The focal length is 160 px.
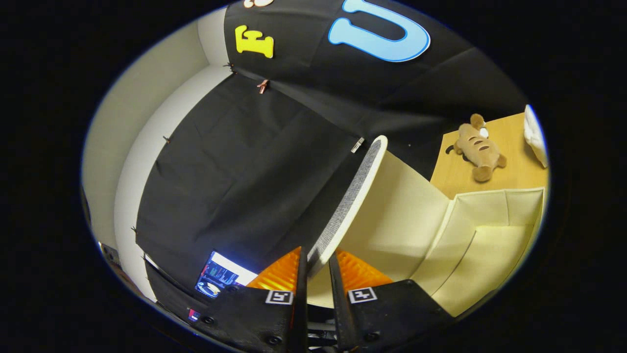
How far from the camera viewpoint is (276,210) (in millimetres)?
820

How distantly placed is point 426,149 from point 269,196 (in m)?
0.872

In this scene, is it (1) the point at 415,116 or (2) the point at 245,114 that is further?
(2) the point at 245,114

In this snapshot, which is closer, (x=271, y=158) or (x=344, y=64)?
(x=344, y=64)

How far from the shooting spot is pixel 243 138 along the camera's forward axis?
875 mm

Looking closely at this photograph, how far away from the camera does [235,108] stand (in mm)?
902

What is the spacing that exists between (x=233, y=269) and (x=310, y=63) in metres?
1.267

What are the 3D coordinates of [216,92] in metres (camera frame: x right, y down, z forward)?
(-0.822, -0.834, 0.906)

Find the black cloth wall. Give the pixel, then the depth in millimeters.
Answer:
[235, 172], 840 millimeters

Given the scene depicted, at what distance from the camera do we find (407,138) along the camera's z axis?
702 mm

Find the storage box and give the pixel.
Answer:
(470, 245)

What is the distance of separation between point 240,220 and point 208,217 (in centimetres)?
21.7

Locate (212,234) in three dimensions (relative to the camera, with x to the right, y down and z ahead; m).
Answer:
(-0.634, 0.357, 0.770)

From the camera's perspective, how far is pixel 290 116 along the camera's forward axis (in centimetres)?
91.0

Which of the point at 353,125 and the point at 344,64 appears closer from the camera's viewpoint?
the point at 344,64

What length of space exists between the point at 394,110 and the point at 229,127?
38.43 inches

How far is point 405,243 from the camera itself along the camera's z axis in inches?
7.01

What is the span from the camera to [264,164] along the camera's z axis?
84.7 centimetres

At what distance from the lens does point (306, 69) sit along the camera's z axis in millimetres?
643
